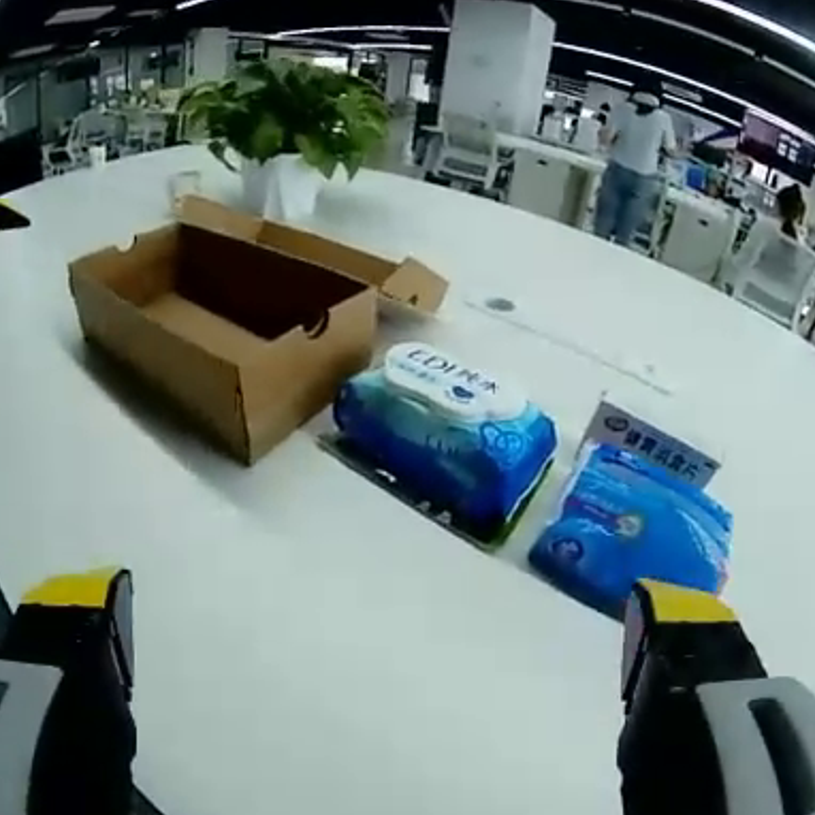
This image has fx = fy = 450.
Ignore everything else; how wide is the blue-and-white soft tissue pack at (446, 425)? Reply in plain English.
Best guess: 9.9 cm.
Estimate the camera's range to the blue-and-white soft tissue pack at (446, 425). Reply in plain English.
The blue-and-white soft tissue pack at (446, 425) sits about 28.3 cm away.
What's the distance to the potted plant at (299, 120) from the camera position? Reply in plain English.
65.6 cm, roughly.
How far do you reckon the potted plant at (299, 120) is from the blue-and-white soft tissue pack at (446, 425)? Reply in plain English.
Around 61.2 cm.
